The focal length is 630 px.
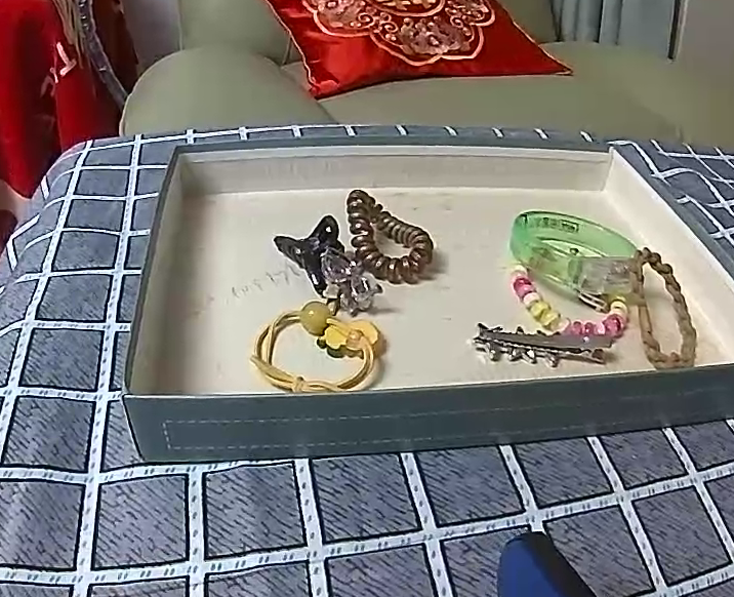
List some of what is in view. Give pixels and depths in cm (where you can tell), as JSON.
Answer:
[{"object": "braided brown bracelet", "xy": [669, 308]}, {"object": "grey-green tray", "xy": [449, 415], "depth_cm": 22.1}, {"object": "green bangle", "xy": [572, 251]}, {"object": "pink bead bracelet", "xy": [567, 308]}, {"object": "yellow hair tie", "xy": [316, 351]}, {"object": "brown coil tie", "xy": [390, 238]}]

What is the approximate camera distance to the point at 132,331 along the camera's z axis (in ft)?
0.730

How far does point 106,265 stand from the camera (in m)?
0.312

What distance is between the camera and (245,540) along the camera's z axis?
19.5cm

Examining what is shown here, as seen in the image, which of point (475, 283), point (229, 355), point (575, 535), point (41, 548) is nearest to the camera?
point (41, 548)

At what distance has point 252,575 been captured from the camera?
0.185 m

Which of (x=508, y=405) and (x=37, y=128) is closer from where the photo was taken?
(x=508, y=405)

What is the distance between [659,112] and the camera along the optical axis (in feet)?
2.807

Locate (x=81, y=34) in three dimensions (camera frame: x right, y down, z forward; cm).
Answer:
(-36.8, -37.0, 74.6)

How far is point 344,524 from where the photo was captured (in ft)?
0.668

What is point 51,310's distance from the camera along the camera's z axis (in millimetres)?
274

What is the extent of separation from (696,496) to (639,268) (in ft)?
0.363

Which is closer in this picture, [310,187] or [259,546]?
[259,546]

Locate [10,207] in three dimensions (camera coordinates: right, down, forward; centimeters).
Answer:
(-48.2, -13.5, 76.6)

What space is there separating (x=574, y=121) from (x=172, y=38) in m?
1.136

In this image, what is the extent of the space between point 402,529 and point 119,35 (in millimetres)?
1443

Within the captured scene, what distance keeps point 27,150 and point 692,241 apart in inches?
30.51

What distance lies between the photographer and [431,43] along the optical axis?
0.891m
